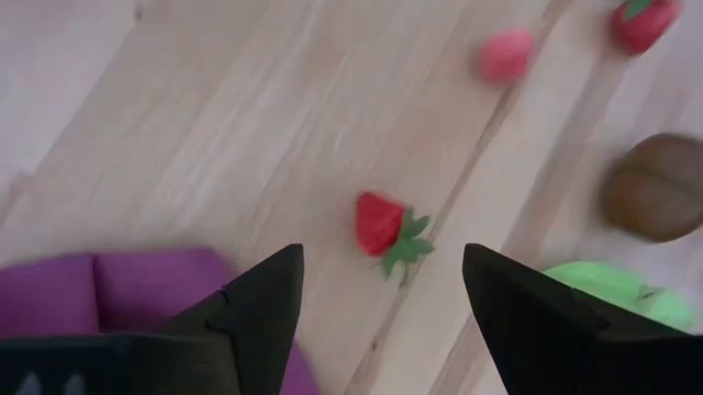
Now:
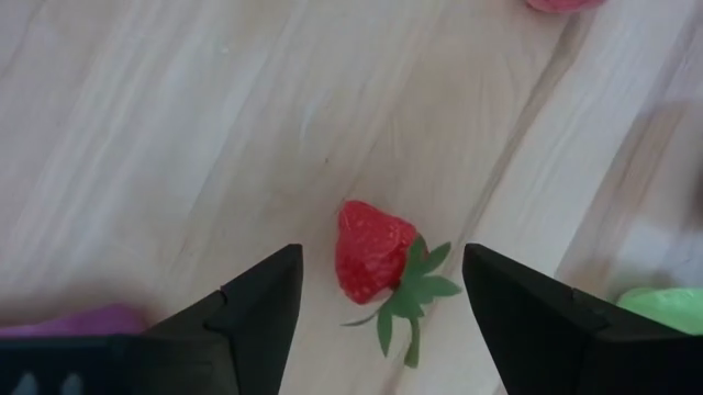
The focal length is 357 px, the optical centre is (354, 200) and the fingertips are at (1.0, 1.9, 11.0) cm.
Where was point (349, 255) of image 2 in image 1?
[364, 226]
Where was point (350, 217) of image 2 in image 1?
[364, 203]
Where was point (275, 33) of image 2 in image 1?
[323, 83]
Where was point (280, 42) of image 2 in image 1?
[325, 90]
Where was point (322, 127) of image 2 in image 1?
[348, 144]
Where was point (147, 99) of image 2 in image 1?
[240, 121]
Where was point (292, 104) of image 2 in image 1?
[330, 129]
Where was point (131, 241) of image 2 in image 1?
[220, 209]
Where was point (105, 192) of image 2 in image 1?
[208, 177]
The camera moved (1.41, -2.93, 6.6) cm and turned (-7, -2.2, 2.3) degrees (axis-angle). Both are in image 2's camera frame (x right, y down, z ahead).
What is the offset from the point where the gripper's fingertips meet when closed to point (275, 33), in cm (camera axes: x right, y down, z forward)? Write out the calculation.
Same point in image 1: (323, 83)
Lens distortion: small
With the camera's turn undone = (323, 83) rotated by (7, 2.2, -2.3) degrees = (330, 34)
Parallax in x = 330 - 275 = 55 px
Pixels from centre = 330 - 354 = -24 px
Depth = (focal length * move right - pixels from centre * move ahead) / parallax = (357 * 1.41 - (-24) * 6.6) / 55 = (503.37 - (-158.4)) / 55 = 661.77 / 55 = 12.0 cm
Right of the camera = (x - centre x) * depth / focal length = (275 - 354) * 12.0 / 357 = -2.7 cm
Down from the camera = (y - centre y) * depth / focal length = (33 - 200) * 12.0 / 357 = -5.6 cm
From the fingertips = (right, down, depth) - fingertips = (-2.7, -5.6, 12.0) - (1.0, 1.9, 11.0) = (-3.7, -7.5, 1.0) cm
If I closed now, would that point be between the fingertips? no
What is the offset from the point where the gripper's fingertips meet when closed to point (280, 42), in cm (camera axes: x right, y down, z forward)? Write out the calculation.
Same point in image 1: (325, 90)
Lens distortion: small
With the camera's turn undone = (325, 90) rotated by (7, 2.2, -2.3) degrees = (332, 42)
Parallax in x = 332 - 280 = 52 px
Pixels from centre = 332 - 354 = -22 px
Depth = (focal length * move right - pixels from centre * move ahead) / parallax = (357 * 1.41 - (-22) * 6.6) / 52 = (503.37 - (-145.2)) / 52 = 648.57 / 52 = 12.5 cm
Right of the camera = (x - centre x) * depth / focal length = (280 - 354) * 12.5 / 357 = -2.6 cm
Down from the camera = (y - centre y) * depth / focal length = (42 - 200) * 12.5 / 357 = -5.5 cm
From the fingertips = (right, down, depth) - fingertips = (-2.6, -5.5, 12.5) - (1.0, 1.9, 11.0) = (-3.6, -7.4, 1.5) cm
If I closed now, would that point be between the fingertips? no
